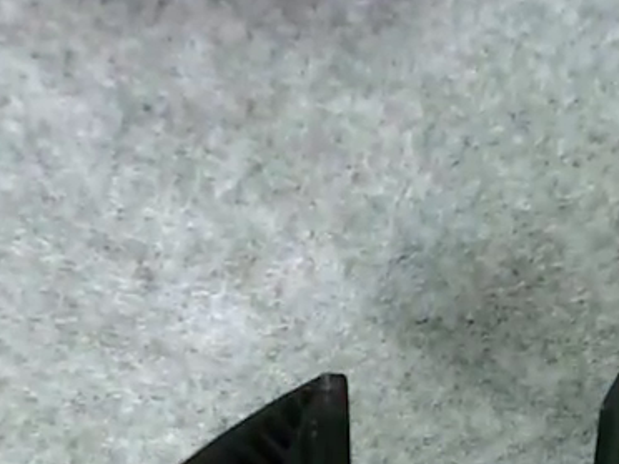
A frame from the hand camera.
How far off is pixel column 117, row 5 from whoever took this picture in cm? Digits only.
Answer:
12.9
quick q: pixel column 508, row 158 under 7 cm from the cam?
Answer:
no
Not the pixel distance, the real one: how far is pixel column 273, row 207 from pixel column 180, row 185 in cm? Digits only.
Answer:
1.7
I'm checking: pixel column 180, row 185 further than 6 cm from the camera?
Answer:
yes
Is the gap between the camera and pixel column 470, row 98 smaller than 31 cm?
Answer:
yes
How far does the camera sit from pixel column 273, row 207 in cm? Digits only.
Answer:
13.7
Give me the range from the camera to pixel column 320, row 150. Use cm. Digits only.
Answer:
13.3
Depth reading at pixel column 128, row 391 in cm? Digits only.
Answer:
15.3
